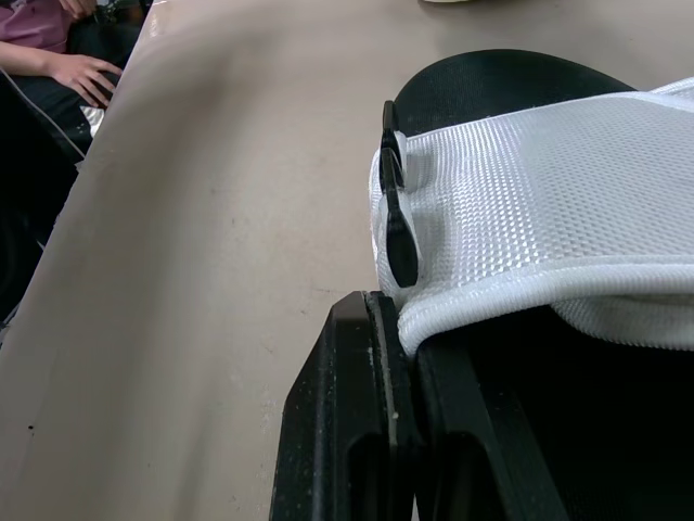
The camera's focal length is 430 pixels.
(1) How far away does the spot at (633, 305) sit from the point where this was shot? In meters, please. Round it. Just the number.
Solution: 0.07
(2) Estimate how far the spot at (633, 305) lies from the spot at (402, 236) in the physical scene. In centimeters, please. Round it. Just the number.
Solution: 4
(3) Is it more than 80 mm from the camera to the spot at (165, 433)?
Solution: yes
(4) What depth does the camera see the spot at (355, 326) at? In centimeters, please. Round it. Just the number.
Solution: 7
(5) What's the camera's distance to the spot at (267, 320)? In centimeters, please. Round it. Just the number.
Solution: 15
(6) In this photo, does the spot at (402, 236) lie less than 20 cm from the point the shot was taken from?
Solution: yes
